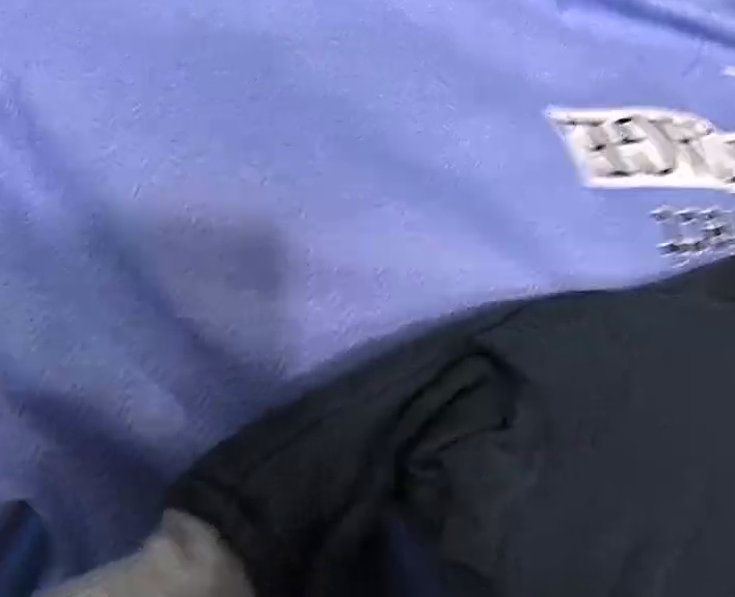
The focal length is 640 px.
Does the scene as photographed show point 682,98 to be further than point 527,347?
Yes

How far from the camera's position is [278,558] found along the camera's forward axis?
0.105m

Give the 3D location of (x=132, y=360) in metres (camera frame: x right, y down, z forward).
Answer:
(-0.051, 0.013, 0.131)

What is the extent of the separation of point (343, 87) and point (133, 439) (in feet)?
0.382

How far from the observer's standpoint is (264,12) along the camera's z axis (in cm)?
18.4

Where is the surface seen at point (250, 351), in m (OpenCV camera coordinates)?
(-0.026, 0.012, 0.143)

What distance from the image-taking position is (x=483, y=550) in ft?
0.395

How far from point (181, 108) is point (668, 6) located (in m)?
0.264

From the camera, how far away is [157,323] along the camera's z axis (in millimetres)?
138

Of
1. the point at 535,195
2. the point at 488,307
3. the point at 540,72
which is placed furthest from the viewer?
the point at 540,72

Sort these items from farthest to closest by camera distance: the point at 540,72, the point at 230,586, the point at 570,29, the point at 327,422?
the point at 570,29 > the point at 540,72 > the point at 327,422 > the point at 230,586

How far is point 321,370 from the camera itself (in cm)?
14.7

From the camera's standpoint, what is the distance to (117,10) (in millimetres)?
168

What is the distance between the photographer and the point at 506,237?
18.1 centimetres

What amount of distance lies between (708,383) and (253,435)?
139mm

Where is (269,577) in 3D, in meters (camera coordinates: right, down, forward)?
(-0.015, 0.048, 0.102)

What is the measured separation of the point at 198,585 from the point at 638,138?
0.688 feet

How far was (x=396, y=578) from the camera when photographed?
10.0 cm

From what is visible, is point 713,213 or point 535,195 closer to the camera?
point 535,195

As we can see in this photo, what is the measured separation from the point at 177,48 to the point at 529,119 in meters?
0.114

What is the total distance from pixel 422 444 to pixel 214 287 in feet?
0.200

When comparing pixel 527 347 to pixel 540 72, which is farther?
pixel 540 72

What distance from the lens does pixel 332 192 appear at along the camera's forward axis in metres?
0.167
